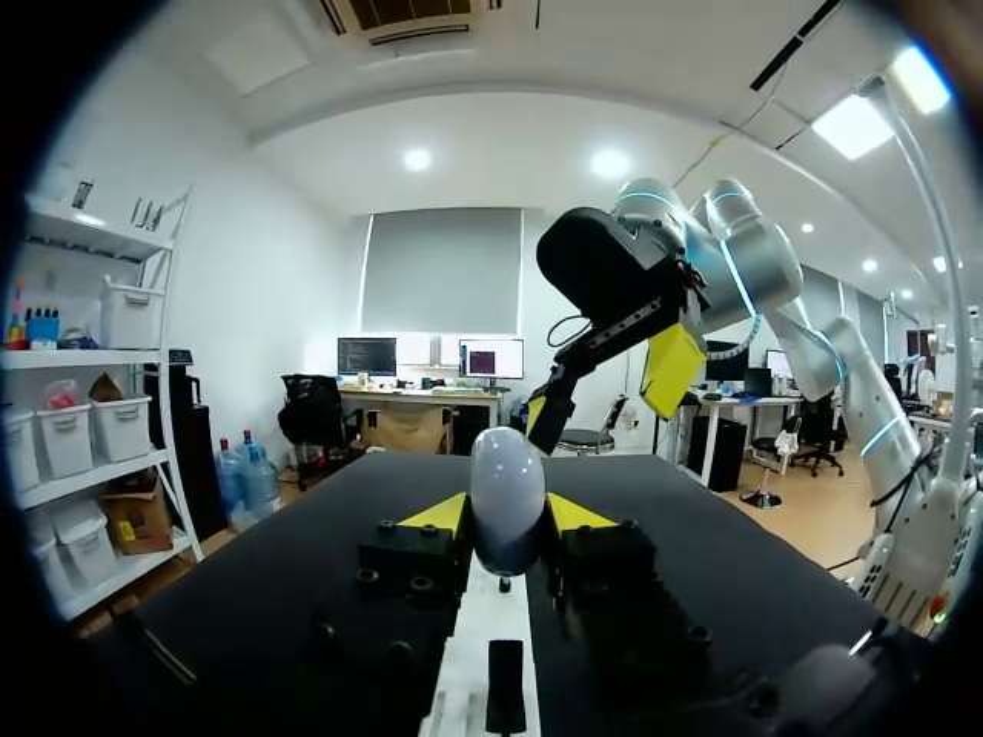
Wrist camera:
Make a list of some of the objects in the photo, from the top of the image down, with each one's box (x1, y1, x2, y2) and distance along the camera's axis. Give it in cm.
grey window blind: [361, 209, 521, 335]; 295.2 cm
computer monitor: [338, 338, 396, 376]; 269.6 cm
computer monitor: [459, 339, 524, 379]; 280.9 cm
computer monitor: [705, 341, 748, 382]; 239.1 cm
computer monitor: [765, 350, 794, 379]; 271.1 cm
black office chair: [558, 395, 628, 456]; 162.5 cm
black computer tower: [687, 416, 746, 491]; 191.4 cm
large water bottle: [244, 445, 281, 521]; 133.4 cm

